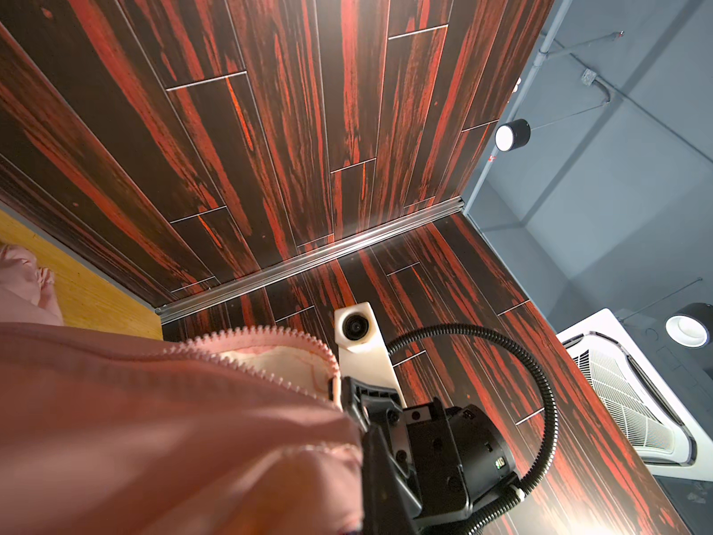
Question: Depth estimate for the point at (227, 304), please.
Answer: 83.0 cm.

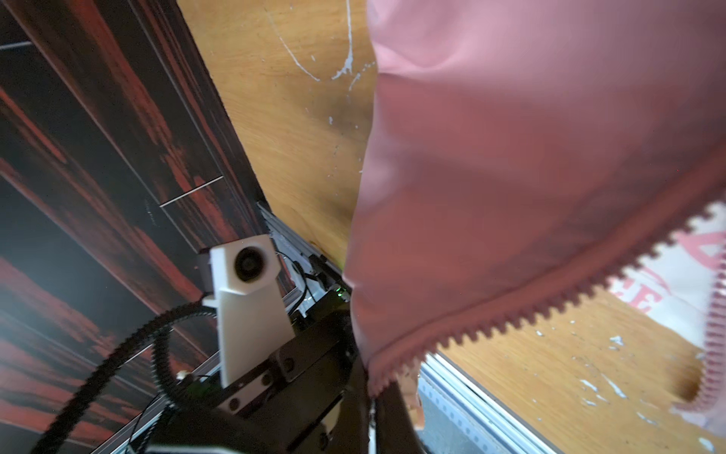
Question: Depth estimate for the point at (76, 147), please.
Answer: 35.4 cm.

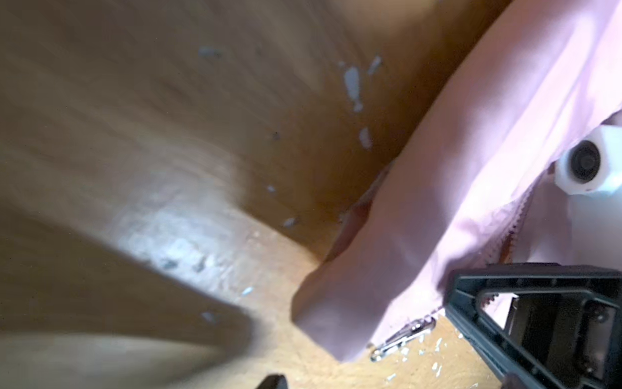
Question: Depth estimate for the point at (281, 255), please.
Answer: 9.8 cm.

